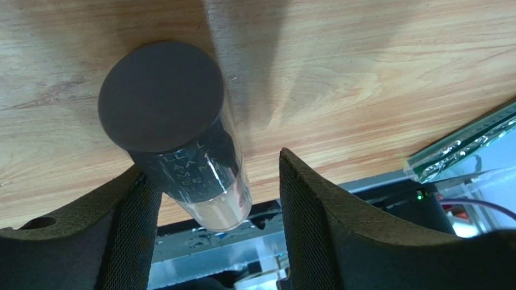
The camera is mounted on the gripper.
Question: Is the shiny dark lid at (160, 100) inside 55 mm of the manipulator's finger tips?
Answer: No.

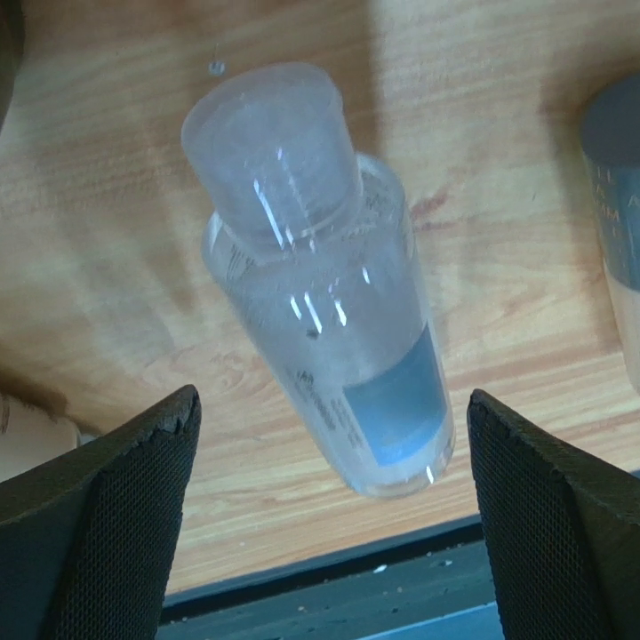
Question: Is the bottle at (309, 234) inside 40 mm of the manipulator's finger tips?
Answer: No.

